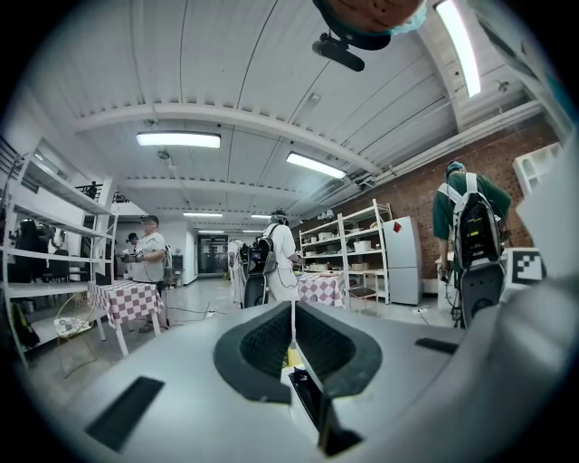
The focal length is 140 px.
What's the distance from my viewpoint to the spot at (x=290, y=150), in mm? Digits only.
2320
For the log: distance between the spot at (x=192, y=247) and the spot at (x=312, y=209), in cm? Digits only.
522.9
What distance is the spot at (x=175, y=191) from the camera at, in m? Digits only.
3.023
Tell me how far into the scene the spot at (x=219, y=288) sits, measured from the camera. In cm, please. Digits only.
428.9
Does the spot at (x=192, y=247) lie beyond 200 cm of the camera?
Yes
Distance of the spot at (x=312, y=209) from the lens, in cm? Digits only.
505.6
